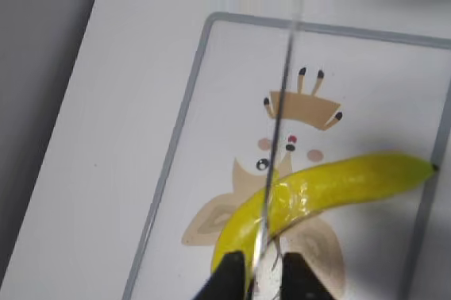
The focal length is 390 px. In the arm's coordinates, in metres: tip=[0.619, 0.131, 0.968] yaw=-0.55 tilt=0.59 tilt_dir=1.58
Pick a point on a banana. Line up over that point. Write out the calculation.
Banana: at (341, 182)
Going straight down, the gripper lands at: (343, 254)
Error right in the picture ≈ 0.004 m
Error up in the picture ≈ 0.051 m
Picture right, in the arm's axes = (cos(yaw), sin(yaw)) = (cos(-0.55), sin(-0.55)) = (0.853, -0.523)
Picture up, in the arm's axes = (-sin(yaw), cos(yaw)) = (0.523, 0.853)
Move = error right × picture right + error up × picture up = 0.004 × (0.853, -0.523) + 0.051 × (0.523, 0.853) = (0.030, 0.041) m
New position = tip + move = (0.619, 0.131) + (0.030, 0.041) = (0.649, 0.172) m
Distance to move = √(0.030² + 0.041²) = 0.051 m
Already lined up (within 0.02 m)? 0.051 ≥ 0.02, so no
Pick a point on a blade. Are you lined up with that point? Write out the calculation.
Blade: at (282, 104)
Going straight down, the gripper lands at: (343, 254)
Error right in the picture ≈ -0.047 m
Error up in the picture ≈ 0.123 m
Picture right, in the arm's axes = (cos(yaw), sin(yaw)) = (cos(-0.55), sin(-0.55)) = (0.853, -0.523)
Picture up, in the arm's axes = (-sin(yaw), cos(yaw)) = (0.523, 0.853)
Move = error right × picture right + error up × picture up = -0.047 × (0.853, -0.523) + 0.123 × (0.523, 0.853) = (0.024, 0.130) m
New position = tip + move = (0.619, 0.131) + (0.024, 0.130) = (0.643, 0.261) m
Distance to move = √(0.024² + 0.130²) = 0.132 m
Lined up (within 0.02 m)? 0.132 ≥ 0.02, so no
